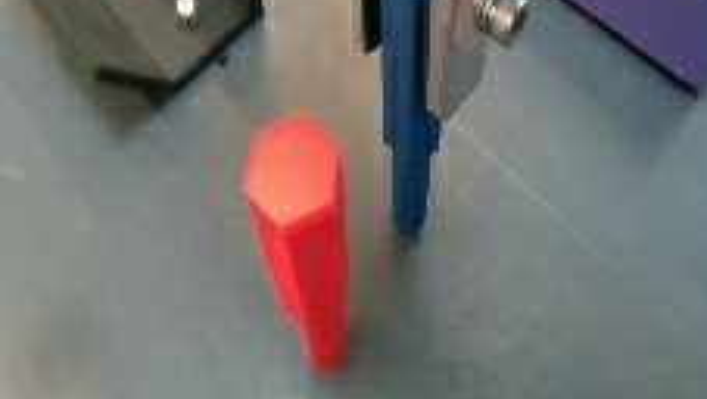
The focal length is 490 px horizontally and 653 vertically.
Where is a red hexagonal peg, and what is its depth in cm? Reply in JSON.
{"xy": [306, 225], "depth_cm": 10.6}
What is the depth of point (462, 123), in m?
0.24
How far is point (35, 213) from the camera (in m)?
0.21
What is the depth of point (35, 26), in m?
0.26
